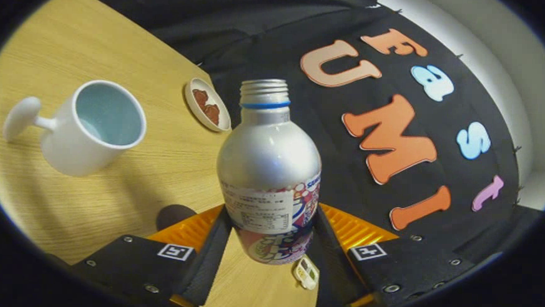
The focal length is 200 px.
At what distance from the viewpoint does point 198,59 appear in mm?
763

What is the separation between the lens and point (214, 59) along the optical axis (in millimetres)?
788

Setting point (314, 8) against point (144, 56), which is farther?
point (314, 8)

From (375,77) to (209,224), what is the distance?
0.908 metres

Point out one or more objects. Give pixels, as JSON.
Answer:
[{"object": "table", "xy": [68, 42]}]

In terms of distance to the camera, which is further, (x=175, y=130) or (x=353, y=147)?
(x=353, y=147)

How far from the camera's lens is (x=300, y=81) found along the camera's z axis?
832 mm

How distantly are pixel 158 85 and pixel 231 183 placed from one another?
0.419 metres

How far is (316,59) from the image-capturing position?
0.814 meters

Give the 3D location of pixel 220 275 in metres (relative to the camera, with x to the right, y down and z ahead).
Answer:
(-0.098, 0.277, 0.324)

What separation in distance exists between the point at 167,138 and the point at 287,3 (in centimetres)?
80.2

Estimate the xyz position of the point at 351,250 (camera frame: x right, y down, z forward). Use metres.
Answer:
(0.037, 0.054, 0.082)

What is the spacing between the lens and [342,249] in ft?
0.293

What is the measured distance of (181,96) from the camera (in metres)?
0.485

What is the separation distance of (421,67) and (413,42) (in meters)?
0.185

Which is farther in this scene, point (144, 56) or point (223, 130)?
point (223, 130)

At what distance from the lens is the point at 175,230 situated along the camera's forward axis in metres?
0.106

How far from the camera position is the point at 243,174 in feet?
0.344
